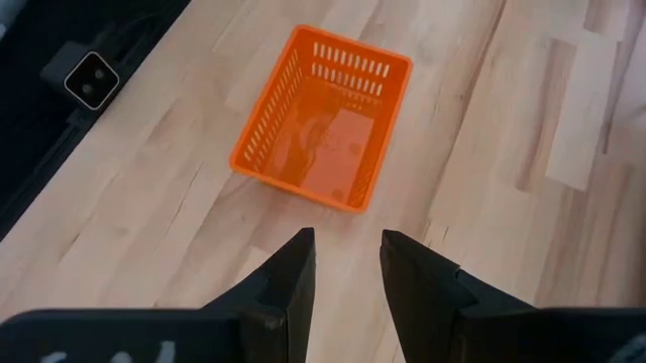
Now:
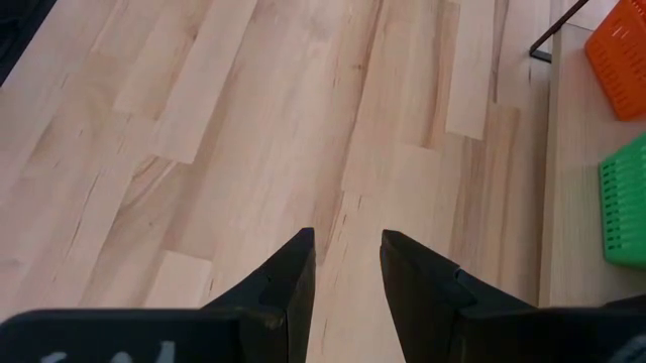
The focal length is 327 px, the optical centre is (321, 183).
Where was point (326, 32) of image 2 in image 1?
[432, 59]
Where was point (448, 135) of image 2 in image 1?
[547, 181]
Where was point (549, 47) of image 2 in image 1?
out of view
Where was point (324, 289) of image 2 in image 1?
hidden
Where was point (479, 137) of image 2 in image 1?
[582, 188]
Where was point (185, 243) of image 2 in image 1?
[271, 242]
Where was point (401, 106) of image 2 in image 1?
[500, 143]
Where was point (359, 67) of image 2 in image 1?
[461, 97]
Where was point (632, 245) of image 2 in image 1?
out of view
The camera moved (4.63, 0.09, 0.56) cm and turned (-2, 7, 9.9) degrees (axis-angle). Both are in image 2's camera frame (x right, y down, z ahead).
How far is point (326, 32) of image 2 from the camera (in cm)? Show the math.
Match in image 1: (432, 59)
Lens distortion: small
Corrected for the turn = (432, 59) rotated by (2, -7, -9.9) degrees = (367, 36)
Disparity in x = 367 - 326 = 41 px
Pixels from centre = 367 - 321 = 46 px
Depth = (focal length * move right - pixels from centre * move ahead) / disparity = (327 * 4.63 - 46 * 0.56) / 41 = (1514.01 - 25.76) / 41 = 1488.25 / 41 = 36.3 cm
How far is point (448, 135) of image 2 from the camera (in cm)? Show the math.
Match in image 1: (547, 181)
Lens distortion: small
Corrected for the turn = (547, 181) rotated by (2, -7, -9.9) degrees = (489, 137)
Disparity in x = 489 - 448 = 41 px
Pixels from centre = 489 - 321 = 168 px
Depth = (focal length * move right - pixels from centre * move ahead) / disparity = (327 * 4.63 - 168 * 0.56) / 41 = (1514.01 - 94.08) / 41 = 1419.93 / 41 = 34.6 cm
